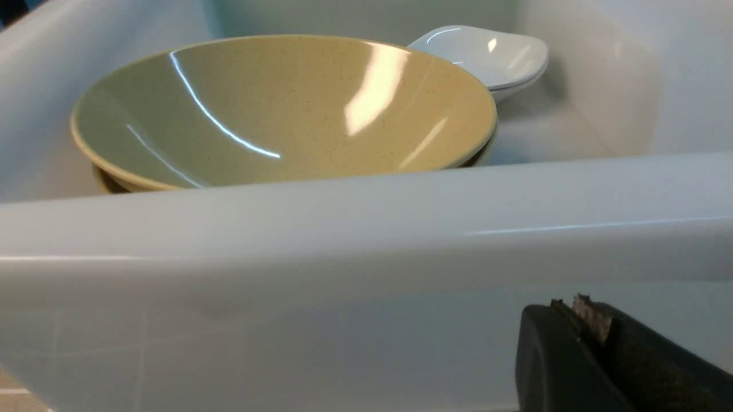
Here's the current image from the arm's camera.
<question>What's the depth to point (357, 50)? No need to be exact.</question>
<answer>37 centimeters</answer>
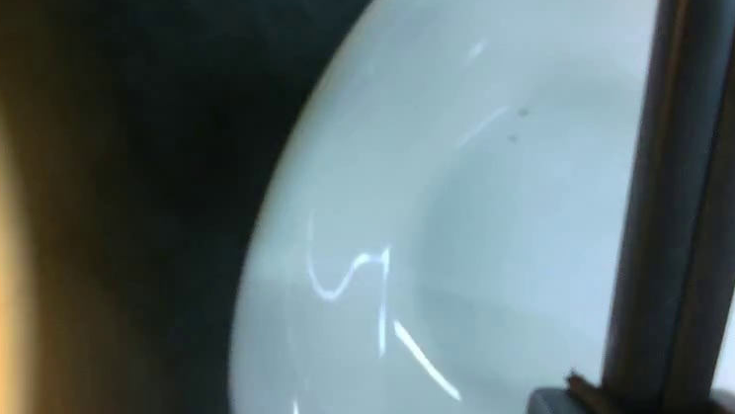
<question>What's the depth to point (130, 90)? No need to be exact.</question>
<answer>16 centimeters</answer>
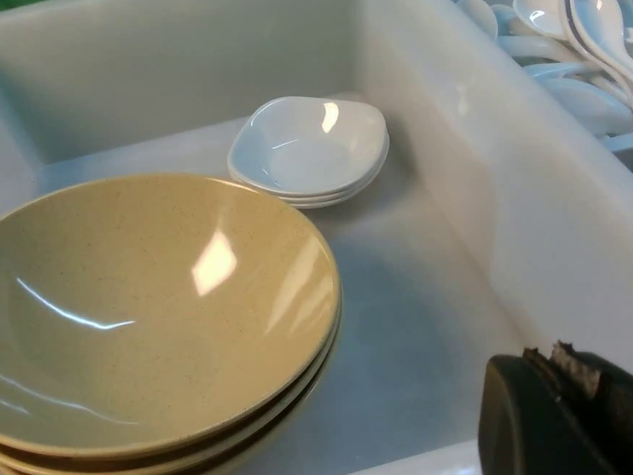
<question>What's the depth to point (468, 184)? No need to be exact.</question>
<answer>48 centimeters</answer>
